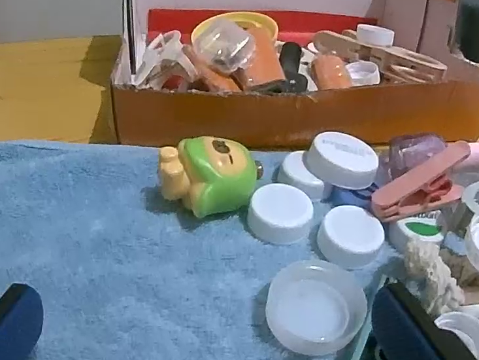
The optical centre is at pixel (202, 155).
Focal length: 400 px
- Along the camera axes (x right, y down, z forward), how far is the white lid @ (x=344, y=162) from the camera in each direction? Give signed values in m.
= (0.071, -0.005, 0.196)
